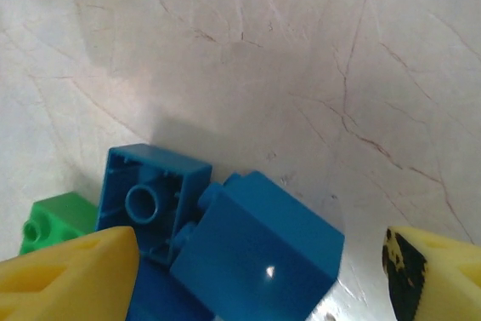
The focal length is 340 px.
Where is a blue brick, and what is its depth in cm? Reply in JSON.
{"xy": [153, 185], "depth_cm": 11.4}
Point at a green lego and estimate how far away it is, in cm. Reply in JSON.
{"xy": [63, 218], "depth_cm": 13.0}
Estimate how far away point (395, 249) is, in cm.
8.5
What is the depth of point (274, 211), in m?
0.102
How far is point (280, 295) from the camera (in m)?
0.092
